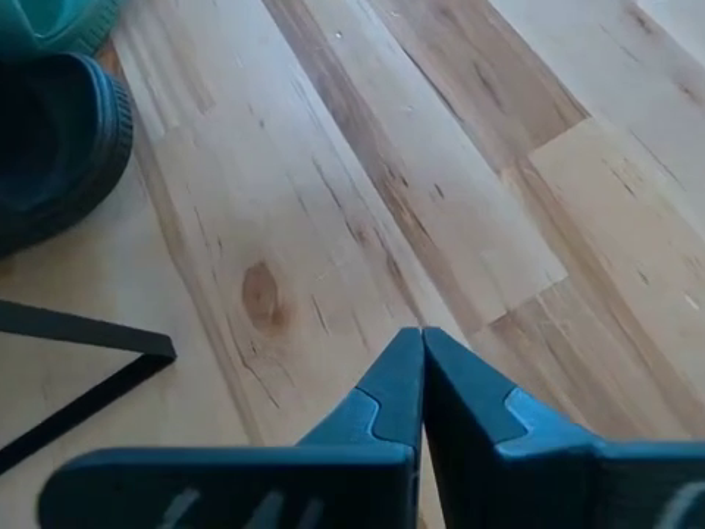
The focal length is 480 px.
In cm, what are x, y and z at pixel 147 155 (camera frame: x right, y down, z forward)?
(-10.6, -5.7, 25.3)

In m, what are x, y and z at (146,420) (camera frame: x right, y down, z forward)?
(-0.088, 0.067, 0.208)

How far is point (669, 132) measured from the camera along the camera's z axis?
0.568 feet

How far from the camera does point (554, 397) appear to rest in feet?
0.53

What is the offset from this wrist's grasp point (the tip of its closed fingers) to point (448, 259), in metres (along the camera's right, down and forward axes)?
(0.022, -0.021, 0.078)

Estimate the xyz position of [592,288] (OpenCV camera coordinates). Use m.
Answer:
(0.087, 0.009, 0.167)

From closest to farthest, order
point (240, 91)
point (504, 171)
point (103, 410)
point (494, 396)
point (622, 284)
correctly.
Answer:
point (494, 396) < point (622, 284) < point (504, 171) < point (103, 410) < point (240, 91)

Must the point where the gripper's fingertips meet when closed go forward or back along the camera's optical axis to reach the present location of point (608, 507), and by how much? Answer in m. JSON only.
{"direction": "back", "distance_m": 0.074}

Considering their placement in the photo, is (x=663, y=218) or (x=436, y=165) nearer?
(x=663, y=218)

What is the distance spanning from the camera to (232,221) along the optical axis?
0.736 feet

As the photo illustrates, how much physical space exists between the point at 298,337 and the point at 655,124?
6.43 inches

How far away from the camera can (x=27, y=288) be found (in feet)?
0.83

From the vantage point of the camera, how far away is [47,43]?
264 millimetres

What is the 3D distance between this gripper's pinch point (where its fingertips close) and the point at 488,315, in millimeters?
76

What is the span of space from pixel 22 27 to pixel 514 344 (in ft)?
0.96

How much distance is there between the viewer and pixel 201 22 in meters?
0.27

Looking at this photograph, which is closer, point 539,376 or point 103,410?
point 539,376

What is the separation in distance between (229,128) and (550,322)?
176 mm

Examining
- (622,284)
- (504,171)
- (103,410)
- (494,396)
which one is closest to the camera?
(494,396)

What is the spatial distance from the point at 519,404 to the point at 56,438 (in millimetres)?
227

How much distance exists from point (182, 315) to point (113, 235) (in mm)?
63

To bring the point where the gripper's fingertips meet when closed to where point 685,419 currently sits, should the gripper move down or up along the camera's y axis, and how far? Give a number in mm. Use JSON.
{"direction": "down", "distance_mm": 31}

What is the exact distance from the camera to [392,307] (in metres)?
0.19

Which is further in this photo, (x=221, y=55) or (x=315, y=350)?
(x=221, y=55)

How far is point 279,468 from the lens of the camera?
3.5cm

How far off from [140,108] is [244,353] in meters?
0.15

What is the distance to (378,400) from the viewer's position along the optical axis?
70 mm
